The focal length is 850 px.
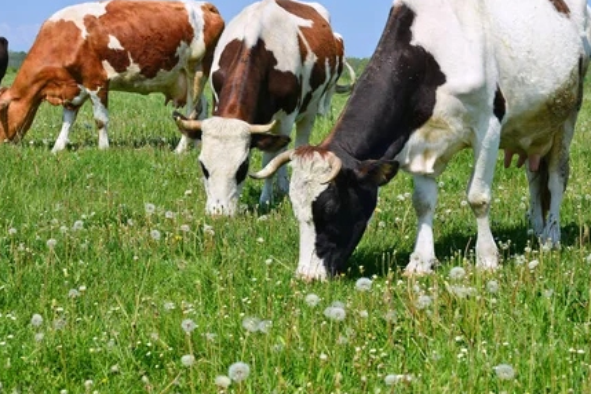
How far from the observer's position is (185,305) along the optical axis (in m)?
5.34

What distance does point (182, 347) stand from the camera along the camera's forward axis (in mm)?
4707

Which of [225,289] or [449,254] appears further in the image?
[449,254]

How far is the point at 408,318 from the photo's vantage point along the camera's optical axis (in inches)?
197

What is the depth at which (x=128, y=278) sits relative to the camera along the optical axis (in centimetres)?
626

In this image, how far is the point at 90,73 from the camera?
586 inches

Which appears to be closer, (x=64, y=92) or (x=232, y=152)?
(x=232, y=152)

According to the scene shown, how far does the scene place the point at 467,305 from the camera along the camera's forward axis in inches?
196

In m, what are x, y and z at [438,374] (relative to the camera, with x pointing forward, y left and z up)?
(4.14, -0.69, -0.85)

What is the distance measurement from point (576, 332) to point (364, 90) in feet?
9.85

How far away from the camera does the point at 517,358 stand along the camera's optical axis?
4291 millimetres

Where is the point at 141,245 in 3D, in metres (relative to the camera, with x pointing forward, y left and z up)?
(7.09, 1.28, -0.41)

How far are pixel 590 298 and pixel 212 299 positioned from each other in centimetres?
244

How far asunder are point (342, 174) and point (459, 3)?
2.04 meters

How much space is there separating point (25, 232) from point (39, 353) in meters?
3.28

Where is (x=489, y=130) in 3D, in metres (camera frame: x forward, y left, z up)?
(7.25, -1.65, 0.57)

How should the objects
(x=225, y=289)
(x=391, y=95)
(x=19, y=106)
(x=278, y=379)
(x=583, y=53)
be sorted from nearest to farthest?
(x=278, y=379), (x=225, y=289), (x=391, y=95), (x=583, y=53), (x=19, y=106)

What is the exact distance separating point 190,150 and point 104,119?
2.06 m

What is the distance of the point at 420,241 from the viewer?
723cm

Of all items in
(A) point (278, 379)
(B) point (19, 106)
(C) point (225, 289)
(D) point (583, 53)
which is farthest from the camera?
(B) point (19, 106)

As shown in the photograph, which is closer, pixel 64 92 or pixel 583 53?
pixel 583 53

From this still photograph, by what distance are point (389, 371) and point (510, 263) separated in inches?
115

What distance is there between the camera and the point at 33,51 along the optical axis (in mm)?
14996
